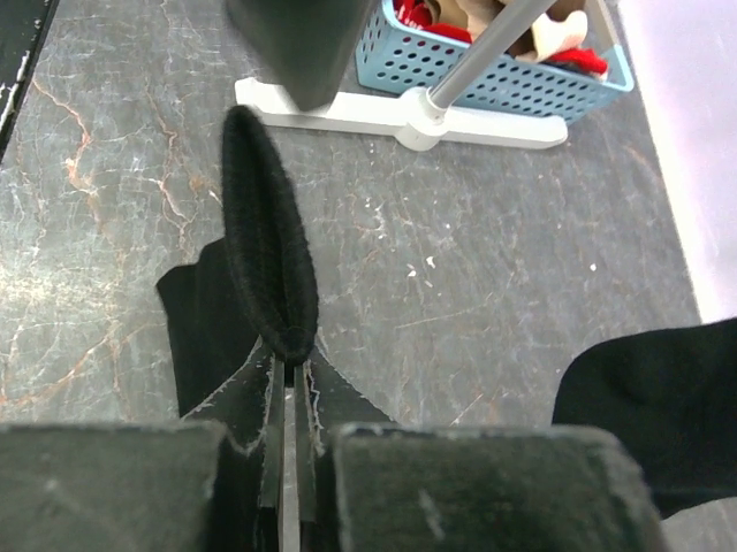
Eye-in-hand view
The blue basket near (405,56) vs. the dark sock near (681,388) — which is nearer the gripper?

The dark sock

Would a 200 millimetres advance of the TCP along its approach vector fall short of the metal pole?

Yep

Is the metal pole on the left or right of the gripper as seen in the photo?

Right

